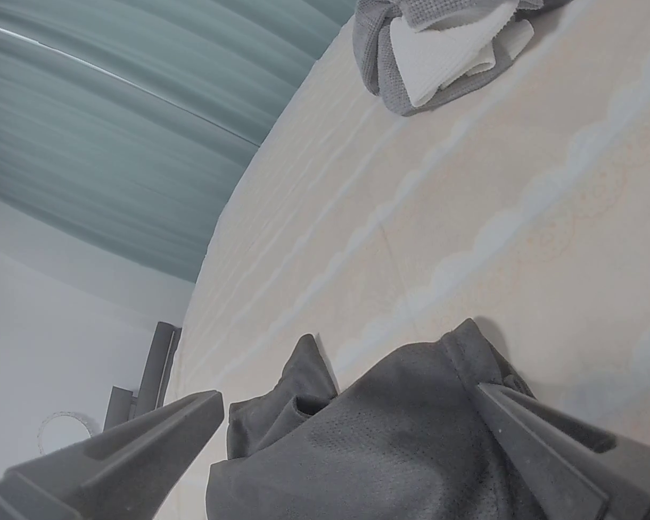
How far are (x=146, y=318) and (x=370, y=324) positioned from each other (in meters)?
2.564

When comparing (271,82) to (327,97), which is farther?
(271,82)

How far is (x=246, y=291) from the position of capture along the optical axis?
414mm

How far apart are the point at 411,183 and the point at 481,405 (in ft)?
0.451

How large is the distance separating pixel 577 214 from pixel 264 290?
32.0 centimetres

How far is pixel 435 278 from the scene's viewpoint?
13.1 centimetres

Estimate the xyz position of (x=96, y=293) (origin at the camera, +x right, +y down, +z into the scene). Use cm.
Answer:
(-191.4, 28.3, 193.0)

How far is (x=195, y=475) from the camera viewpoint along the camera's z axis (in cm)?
35.7

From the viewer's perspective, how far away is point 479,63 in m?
0.128

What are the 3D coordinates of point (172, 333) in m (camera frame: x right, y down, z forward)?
(-1.335, 0.640, 2.217)

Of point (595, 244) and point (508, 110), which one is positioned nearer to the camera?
point (595, 244)

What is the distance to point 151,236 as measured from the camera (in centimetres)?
200.4

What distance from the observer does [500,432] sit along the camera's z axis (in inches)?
2.64

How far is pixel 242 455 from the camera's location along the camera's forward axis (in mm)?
208

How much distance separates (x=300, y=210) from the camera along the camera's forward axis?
338 mm

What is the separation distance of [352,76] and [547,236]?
1.386ft

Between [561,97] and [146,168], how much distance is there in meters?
1.991

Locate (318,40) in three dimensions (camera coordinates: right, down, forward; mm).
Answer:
(-41, -1002, 1056)

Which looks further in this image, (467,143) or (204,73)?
(204,73)

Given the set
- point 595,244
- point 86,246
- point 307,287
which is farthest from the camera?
point 86,246

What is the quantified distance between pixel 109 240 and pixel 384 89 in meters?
2.620

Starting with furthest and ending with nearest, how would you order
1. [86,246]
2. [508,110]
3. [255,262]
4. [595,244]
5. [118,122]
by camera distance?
[86,246], [118,122], [255,262], [508,110], [595,244]

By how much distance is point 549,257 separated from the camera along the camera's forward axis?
0.086 m
